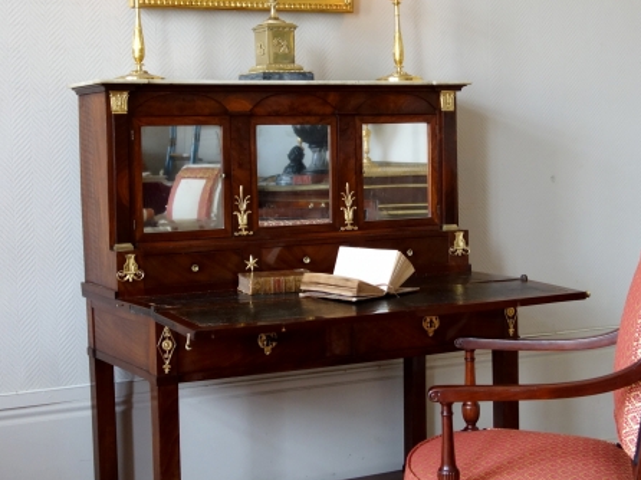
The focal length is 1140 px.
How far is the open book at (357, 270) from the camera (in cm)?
330.1
